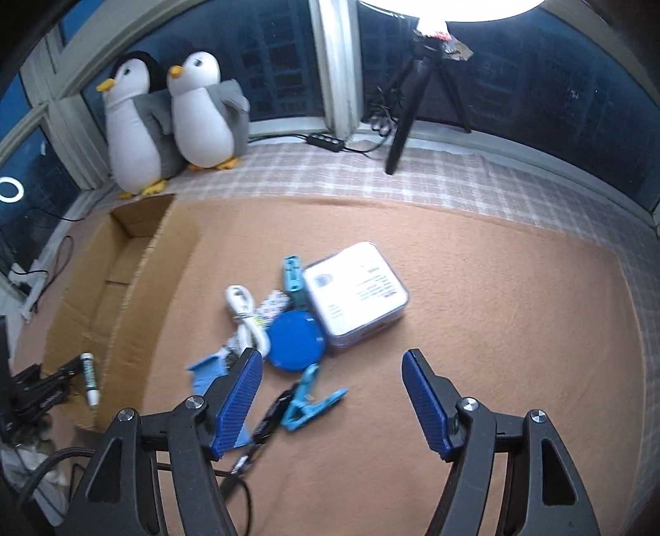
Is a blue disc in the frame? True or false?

true

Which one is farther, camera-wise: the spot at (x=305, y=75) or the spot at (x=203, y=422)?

spot at (x=305, y=75)

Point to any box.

(x=135, y=313)

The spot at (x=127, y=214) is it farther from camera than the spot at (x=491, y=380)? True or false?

true

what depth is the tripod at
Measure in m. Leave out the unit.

0.241

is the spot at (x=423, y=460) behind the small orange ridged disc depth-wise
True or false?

can't see any small orange ridged disc

